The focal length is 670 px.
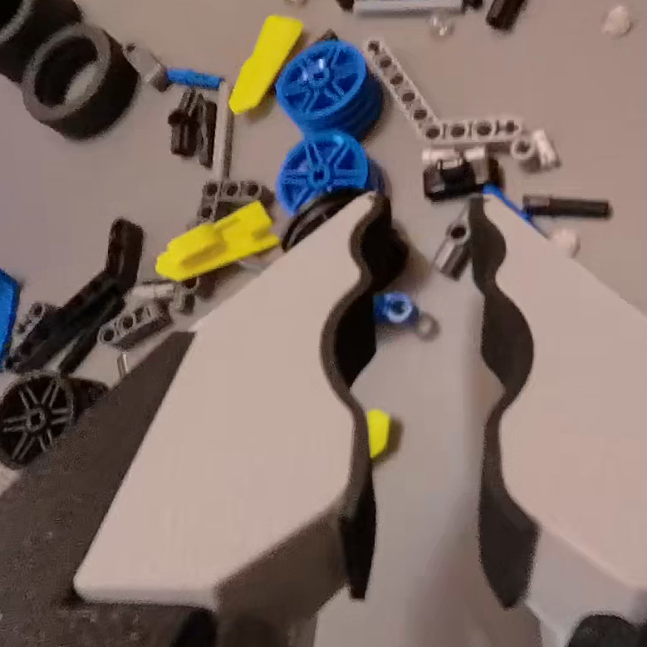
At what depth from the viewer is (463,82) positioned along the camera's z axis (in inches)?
7.98

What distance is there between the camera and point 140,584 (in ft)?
0.230

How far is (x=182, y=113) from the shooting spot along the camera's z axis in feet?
0.798

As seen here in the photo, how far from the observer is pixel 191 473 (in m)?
0.080
